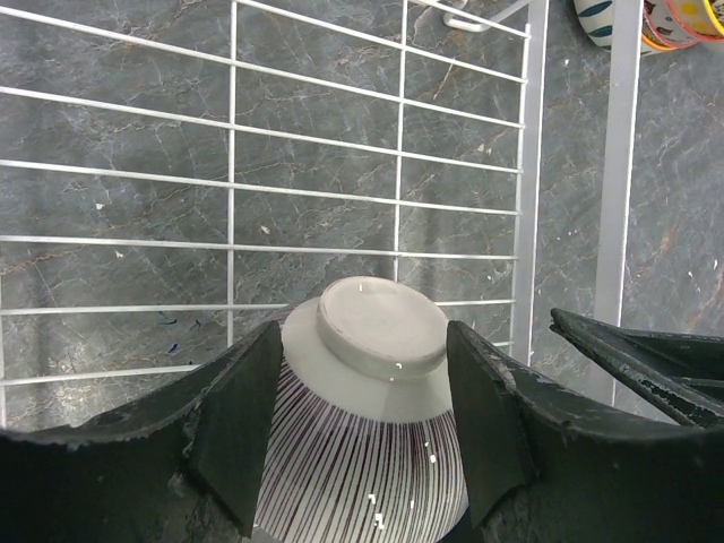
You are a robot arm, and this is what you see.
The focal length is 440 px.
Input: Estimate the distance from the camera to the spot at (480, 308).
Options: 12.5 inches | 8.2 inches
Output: 12.5 inches
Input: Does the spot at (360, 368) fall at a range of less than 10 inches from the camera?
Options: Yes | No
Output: Yes
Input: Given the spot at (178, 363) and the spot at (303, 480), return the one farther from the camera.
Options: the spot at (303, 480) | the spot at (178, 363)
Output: the spot at (178, 363)
